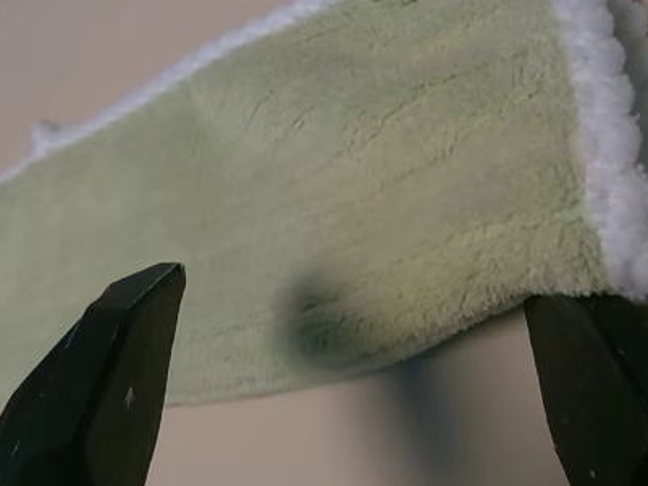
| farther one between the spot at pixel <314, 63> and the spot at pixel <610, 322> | spot at pixel <314, 63> |
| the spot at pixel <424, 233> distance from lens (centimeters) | 14 |
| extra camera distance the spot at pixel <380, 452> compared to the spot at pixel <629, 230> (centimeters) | 3 |
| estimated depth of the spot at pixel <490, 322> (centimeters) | 13 |
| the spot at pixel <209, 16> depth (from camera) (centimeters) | 26 |
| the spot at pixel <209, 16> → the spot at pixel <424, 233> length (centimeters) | 16 |
